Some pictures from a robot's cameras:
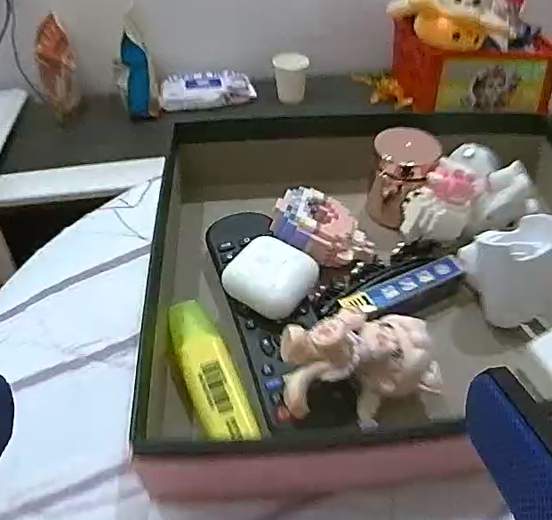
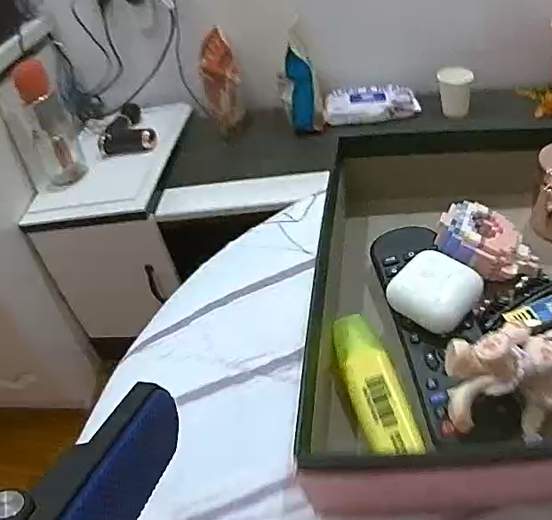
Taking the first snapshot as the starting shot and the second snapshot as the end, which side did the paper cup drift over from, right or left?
left
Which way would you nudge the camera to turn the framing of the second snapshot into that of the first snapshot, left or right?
right
